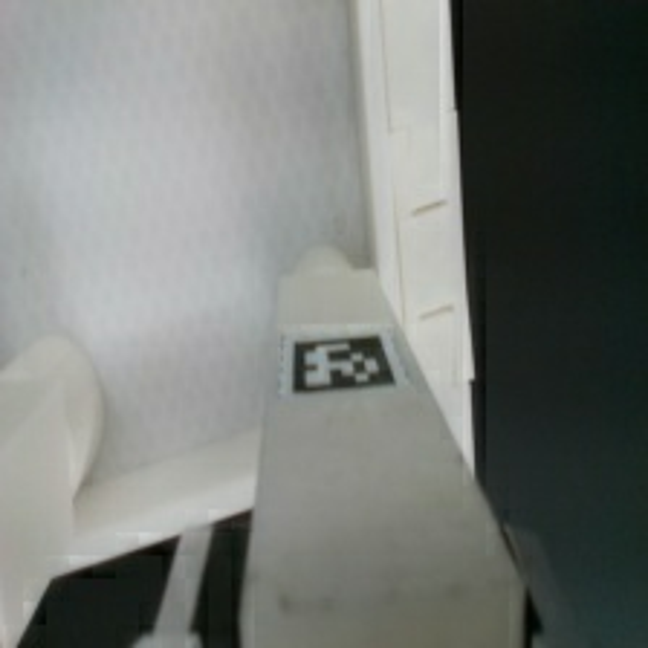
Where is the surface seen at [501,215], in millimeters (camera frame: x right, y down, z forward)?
(68, -23, 180)

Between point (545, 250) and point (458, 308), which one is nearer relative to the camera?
point (458, 308)

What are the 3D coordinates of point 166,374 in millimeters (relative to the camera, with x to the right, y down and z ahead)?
(-63, 12, 177)

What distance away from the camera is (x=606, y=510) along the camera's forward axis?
0.668 feet

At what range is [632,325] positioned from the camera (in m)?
0.19

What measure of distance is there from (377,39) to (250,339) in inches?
3.09

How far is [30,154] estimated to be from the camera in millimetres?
162

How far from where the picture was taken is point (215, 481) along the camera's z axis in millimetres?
170

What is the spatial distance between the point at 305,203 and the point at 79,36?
84 mm

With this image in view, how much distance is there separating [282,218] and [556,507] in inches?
5.47

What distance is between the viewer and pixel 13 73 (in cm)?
15.8

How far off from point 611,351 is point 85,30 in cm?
21.5

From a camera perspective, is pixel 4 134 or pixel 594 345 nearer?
pixel 4 134

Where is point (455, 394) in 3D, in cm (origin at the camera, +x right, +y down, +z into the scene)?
(4.4, 1.5, 15.7)

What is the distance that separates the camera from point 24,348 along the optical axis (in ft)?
0.56

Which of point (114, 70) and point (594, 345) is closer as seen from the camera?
point (114, 70)

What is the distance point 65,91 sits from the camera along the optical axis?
160 mm

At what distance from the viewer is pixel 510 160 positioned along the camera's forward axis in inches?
6.99

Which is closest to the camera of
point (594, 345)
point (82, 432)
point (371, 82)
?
point (371, 82)

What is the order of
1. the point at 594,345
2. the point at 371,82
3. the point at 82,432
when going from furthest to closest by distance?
the point at 594,345 > the point at 82,432 > the point at 371,82

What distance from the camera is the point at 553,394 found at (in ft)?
0.63

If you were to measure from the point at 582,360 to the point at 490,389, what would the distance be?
0.04 metres

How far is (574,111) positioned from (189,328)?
6.12 inches
